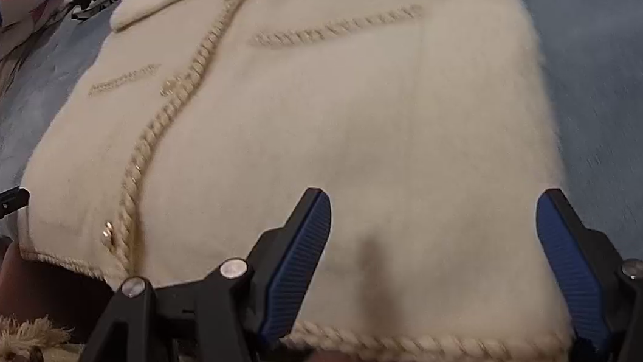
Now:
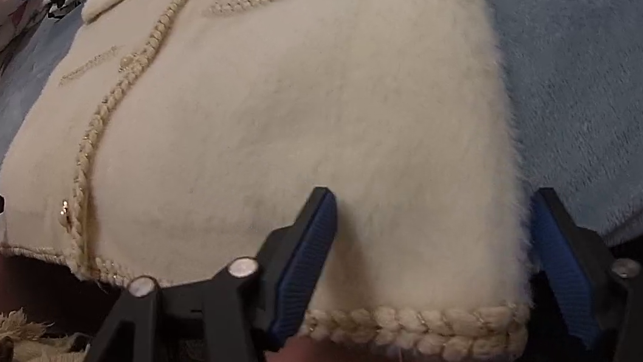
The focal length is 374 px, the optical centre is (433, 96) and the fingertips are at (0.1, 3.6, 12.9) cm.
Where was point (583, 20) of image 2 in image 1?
[626, 92]
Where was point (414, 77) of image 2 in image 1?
[480, 141]
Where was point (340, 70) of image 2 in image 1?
[407, 126]
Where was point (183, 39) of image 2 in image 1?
[230, 68]
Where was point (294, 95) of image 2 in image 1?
[361, 147]
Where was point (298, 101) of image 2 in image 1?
[366, 153]
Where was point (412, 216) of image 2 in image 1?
[477, 260]
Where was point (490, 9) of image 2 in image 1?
[545, 77]
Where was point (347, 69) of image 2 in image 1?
[414, 126]
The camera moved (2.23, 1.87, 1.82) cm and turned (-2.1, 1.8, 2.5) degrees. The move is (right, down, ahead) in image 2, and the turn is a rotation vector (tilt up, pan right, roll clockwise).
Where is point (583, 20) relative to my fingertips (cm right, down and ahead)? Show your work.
Same point in image 1: (626, 92)
Lens distortion: too large to triangulate
Estimated depth ≈ 14.1 cm
Right of the camera ≈ 6.1 cm
Down from the camera ≈ -3.1 cm
From the fingertips = (right, down, depth) − fingertips = (6.1, -3.1, 14.1) − (0.1, 3.6, 12.9) = (6.0, -6.7, 1.2) cm
Would closing now pinch that exact spot? no
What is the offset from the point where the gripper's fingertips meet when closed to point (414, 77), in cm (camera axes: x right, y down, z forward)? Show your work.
Same point in image 1: (480, 141)
Lens distortion: small
Corrected for the turn = (480, 141) rotated by (2.1, -1.8, -2.5) degrees = (470, 125)
Parallax in x = 470 − 414 = 56 px
Pixels from centre = 470 − 433 = 37 px
Depth = (focal length × move right − pixels from centre × move ahead) ÷ parallax = (374 × 2.23 − 37 × 1.82) ÷ 56 = (834.02 − 67.34) ÷ 56 = 766.68 ÷ 56 = 13.7 cm
Right of the camera = (x − centre x) × depth ÷ focal length = (414 − 433) × 13.7 ÷ 374 = -0.7 cm
Down from the camera = (y − centre y) × depth ÷ focal length = (77 − 96) × 13.7 ÷ 374 = -0.7 cm
From the fingertips = (right, down, depth) − fingertips = (-0.7, -0.7, 13.7) − (0.1, 3.6, 12.9) = (-0.8, -4.3, 0.8) cm
Would closing now pinch that exact spot? no
